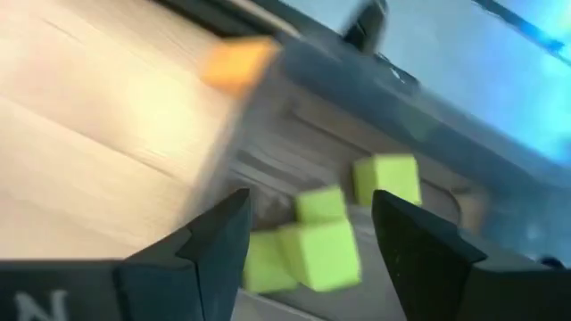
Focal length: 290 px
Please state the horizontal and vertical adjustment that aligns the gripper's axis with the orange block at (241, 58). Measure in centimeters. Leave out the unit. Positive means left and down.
(3.8, -5.2)
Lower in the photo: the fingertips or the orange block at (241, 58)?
the fingertips
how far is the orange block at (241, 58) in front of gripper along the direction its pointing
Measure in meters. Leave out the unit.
0.094
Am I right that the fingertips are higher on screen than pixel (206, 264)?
yes
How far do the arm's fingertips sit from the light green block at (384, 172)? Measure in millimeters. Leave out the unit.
95
